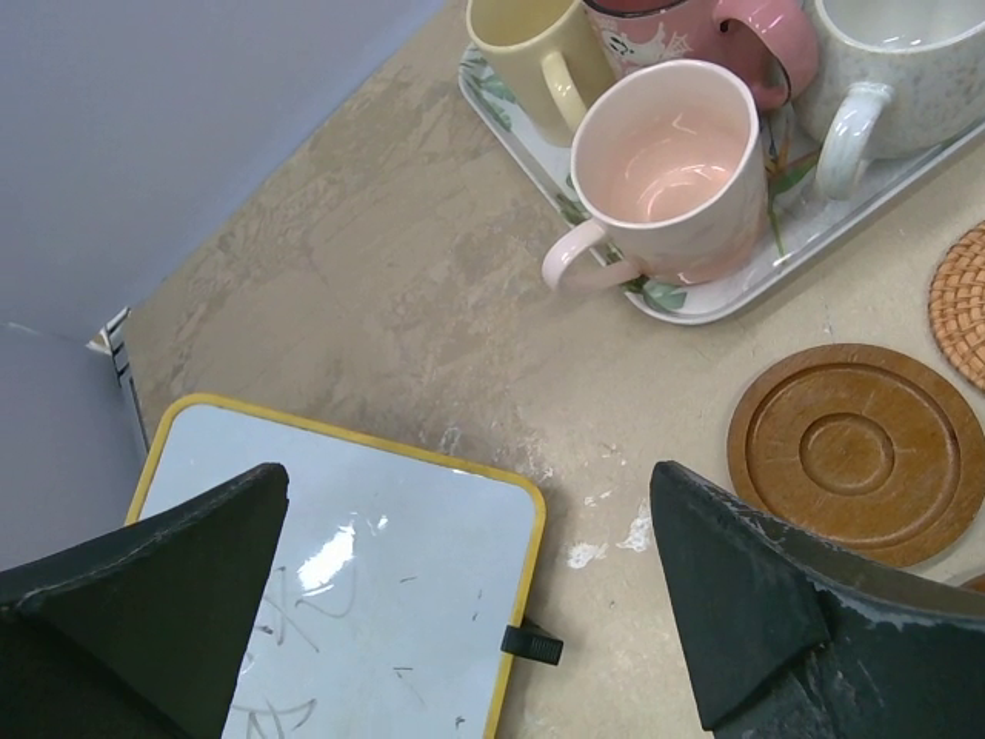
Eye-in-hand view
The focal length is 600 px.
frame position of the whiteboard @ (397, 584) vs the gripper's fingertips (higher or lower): lower
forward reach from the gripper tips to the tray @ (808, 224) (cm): 20
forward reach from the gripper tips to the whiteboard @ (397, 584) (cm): 5
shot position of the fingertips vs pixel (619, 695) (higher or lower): higher
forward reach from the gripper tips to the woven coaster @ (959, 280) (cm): 15
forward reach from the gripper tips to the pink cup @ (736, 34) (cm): 22
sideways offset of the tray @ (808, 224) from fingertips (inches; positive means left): -7
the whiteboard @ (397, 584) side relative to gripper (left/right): left
